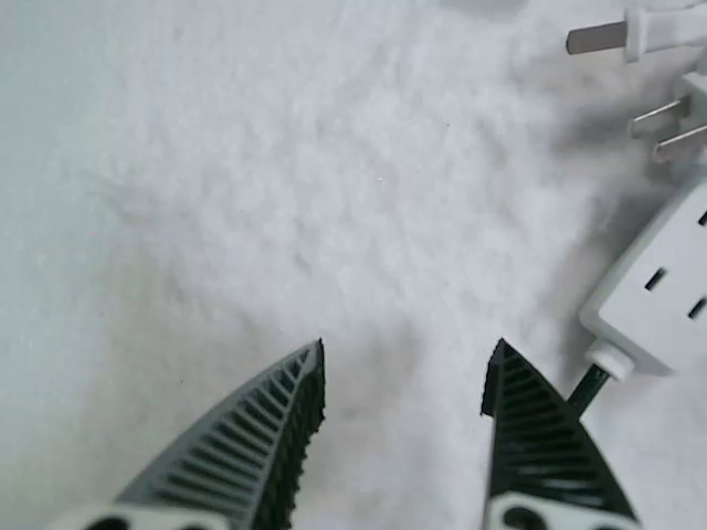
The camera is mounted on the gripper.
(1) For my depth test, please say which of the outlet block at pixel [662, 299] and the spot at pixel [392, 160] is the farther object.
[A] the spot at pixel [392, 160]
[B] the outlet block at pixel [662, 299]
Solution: A
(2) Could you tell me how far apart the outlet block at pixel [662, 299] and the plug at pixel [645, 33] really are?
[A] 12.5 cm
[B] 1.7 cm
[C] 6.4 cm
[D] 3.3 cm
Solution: C
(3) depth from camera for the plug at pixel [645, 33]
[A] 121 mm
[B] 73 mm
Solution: A
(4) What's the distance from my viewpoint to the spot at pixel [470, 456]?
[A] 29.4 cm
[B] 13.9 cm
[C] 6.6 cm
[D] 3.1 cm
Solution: B
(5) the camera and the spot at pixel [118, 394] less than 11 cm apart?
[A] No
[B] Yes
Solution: A
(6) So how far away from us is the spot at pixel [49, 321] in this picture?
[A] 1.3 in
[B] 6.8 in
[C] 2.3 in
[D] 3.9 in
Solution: B
